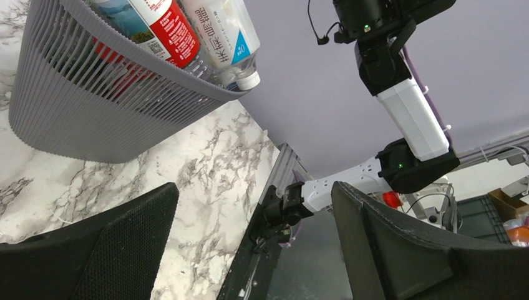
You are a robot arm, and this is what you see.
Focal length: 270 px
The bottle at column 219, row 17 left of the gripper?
Yes
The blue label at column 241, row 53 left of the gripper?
Yes
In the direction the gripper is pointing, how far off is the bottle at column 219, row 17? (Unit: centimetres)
20.9 centimetres
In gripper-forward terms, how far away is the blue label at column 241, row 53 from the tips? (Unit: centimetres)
20.3 centimetres
